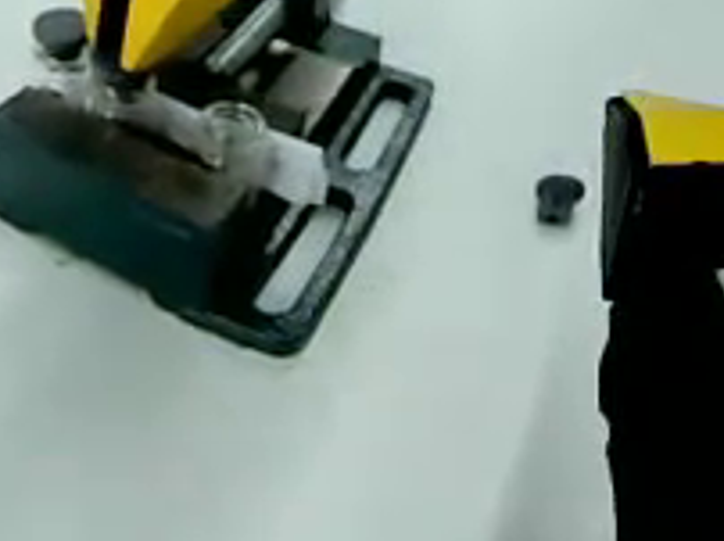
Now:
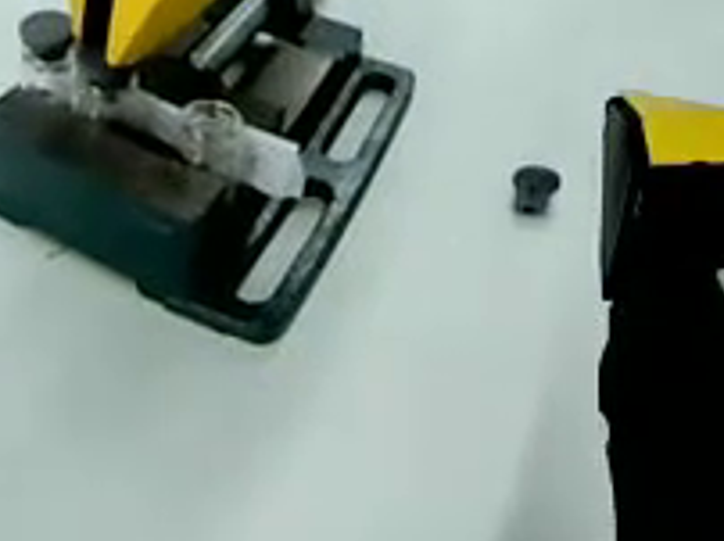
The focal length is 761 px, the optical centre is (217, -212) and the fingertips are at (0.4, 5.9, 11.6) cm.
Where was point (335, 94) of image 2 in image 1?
[353, 102]
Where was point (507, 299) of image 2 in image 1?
[525, 309]
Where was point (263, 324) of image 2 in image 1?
[281, 335]
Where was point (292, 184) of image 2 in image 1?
[313, 190]
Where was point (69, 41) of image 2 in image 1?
[84, 41]
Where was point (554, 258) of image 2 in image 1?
[570, 265]
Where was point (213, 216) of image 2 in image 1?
[233, 222]
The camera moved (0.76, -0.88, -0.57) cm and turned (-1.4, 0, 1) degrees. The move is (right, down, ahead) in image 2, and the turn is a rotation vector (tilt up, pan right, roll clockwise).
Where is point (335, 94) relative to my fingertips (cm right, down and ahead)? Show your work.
In image 1: (353, 102)
Lens distortion: too large to triangulate
Estimated depth ≈ 29.4 cm
Right of the camera ≈ 4.9 cm
Down from the camera ≈ 12.7 cm
Offset = (right, down, depth) - fingertips = (4.9, 12.7, 29.4) - (0.4, 5.9, 11.6) = (4.5, 6.8, 17.8) cm
Between the fingers? no
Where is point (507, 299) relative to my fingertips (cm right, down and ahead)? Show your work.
In image 1: (525, 309)
Lens distortion: too large to triangulate
Estimated depth ≈ 20.3 cm
Right of the camera ≈ 9.9 cm
Down from the camera ≈ 17.5 cm
Offset = (right, down, depth) - fingertips = (9.9, 17.5, 20.3) - (0.4, 5.9, 11.6) = (9.5, 11.6, 8.7) cm
Between the fingers? no
